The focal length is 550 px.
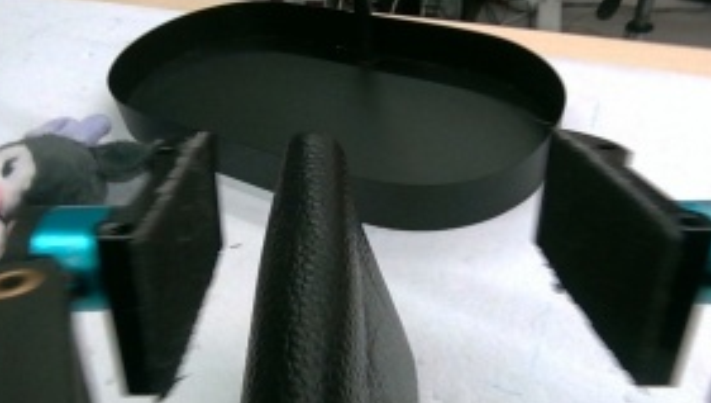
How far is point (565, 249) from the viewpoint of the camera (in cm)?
10.7

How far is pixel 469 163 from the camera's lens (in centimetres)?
29.9

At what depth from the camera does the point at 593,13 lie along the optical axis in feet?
5.746

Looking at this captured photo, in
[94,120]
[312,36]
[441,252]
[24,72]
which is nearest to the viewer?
[441,252]

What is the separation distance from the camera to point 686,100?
331mm

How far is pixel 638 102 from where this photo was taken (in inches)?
13.09

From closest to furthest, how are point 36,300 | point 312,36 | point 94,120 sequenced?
point 36,300 < point 94,120 < point 312,36

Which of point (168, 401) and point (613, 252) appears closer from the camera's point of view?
point (613, 252)

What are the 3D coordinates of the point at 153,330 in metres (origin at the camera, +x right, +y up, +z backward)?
(-0.029, -0.018, -0.077)

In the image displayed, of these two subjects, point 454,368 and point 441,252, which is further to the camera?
point 441,252

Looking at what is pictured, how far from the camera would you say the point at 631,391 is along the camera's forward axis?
20.0 cm

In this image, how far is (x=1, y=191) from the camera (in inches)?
9.57

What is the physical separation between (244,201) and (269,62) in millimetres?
152

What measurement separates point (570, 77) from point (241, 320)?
26.0cm

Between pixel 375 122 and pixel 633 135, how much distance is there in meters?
0.145

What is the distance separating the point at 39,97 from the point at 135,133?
0.127 metres

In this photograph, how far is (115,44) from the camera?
1.517 ft

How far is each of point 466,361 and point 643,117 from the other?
19.6 cm

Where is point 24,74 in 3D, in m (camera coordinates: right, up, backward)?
(-0.272, 0.104, -0.439)

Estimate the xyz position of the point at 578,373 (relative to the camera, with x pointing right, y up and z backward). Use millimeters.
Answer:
(83, -64, -207)

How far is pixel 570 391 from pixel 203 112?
275 millimetres

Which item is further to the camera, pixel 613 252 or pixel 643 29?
pixel 643 29

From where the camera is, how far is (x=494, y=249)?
256 mm
